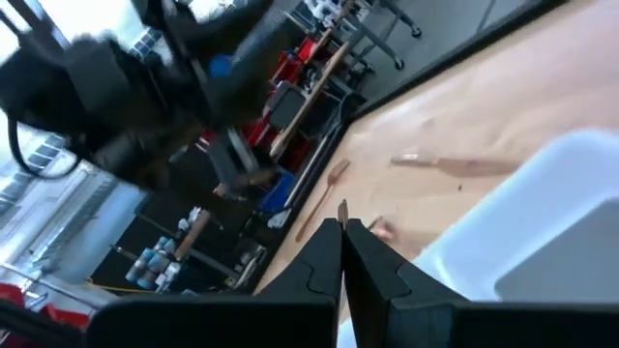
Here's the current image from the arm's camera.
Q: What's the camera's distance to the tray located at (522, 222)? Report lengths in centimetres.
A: 21.7 centimetres
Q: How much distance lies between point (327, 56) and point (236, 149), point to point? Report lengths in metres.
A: 4.458 metres
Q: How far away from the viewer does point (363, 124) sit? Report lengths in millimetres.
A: 746 millimetres
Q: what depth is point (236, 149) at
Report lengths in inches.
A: 9.4 inches
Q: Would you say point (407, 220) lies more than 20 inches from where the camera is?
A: Nope
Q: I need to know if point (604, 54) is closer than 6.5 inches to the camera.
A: Nope
